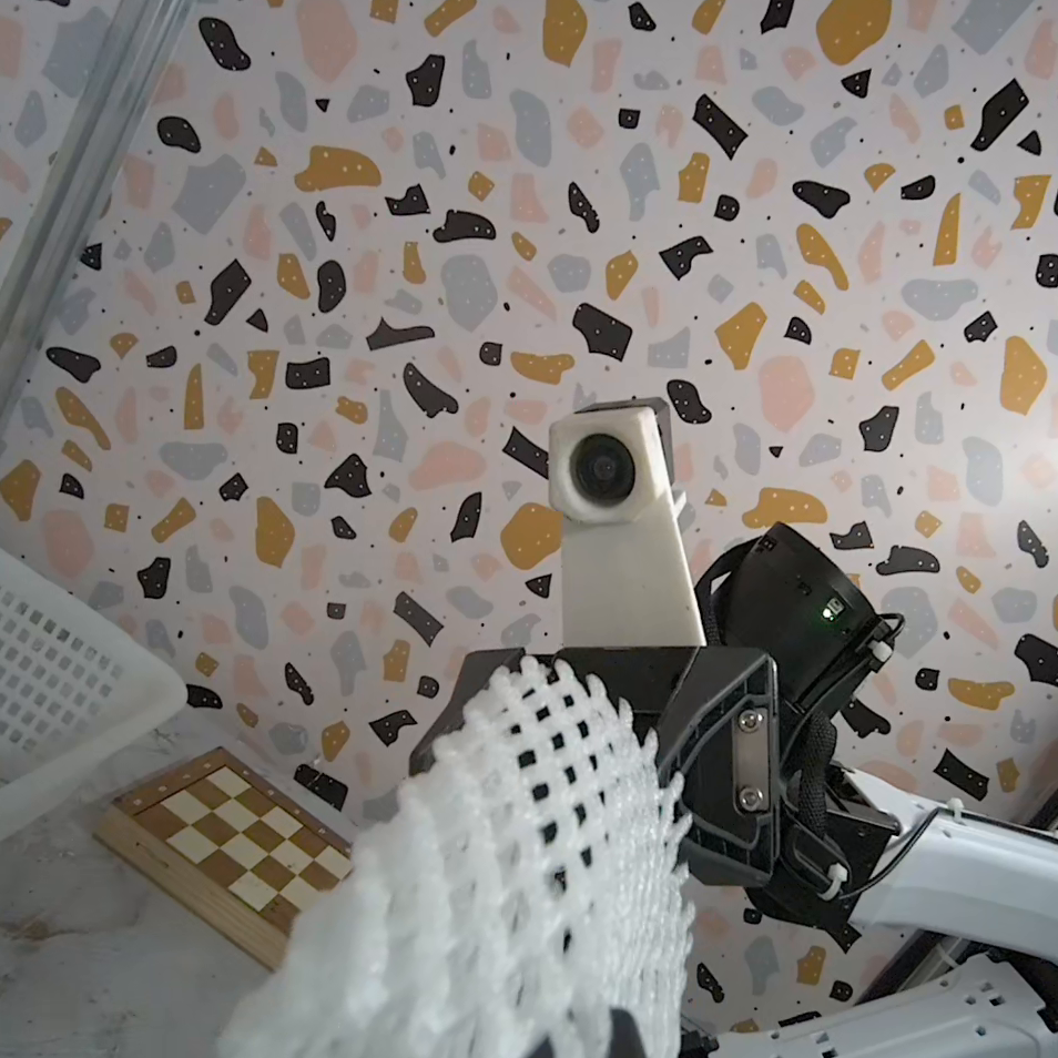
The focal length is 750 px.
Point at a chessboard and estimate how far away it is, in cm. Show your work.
Pixel: (212, 833)
Endpoints: (181, 903), (271, 784)
Size in pixels = sqrt((271 - 181)^2 + (903 - 784)^2) = 149 px
Actual size: about 11.1 cm
Depth = focal length * actual size / size in pixels = 750 * 11.1 / 149 = 55.9 cm
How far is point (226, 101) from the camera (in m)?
0.652
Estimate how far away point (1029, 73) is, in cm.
63.3
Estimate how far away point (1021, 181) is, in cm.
64.2
